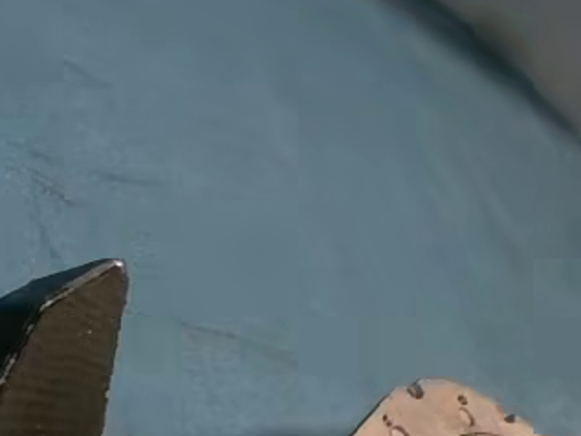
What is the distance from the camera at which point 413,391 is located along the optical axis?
0.197m

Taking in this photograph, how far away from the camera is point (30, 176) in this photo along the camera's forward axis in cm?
20.6

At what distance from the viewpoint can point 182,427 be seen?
0.646ft

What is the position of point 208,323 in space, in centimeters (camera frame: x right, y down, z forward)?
(-2.6, 3.3, 22.8)

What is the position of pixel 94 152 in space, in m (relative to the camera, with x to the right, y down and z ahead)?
(-0.062, -0.021, 0.230)

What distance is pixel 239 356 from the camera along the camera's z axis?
0.751ft

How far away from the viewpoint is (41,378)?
0.077 meters

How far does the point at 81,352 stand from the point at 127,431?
10.2 centimetres

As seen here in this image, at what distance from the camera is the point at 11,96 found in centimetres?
21.8

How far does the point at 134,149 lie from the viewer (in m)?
0.247

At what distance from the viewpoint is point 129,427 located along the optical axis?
184mm

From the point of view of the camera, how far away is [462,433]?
19.8 cm

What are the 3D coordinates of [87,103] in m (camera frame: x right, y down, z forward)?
(-0.068, -0.039, 0.241)
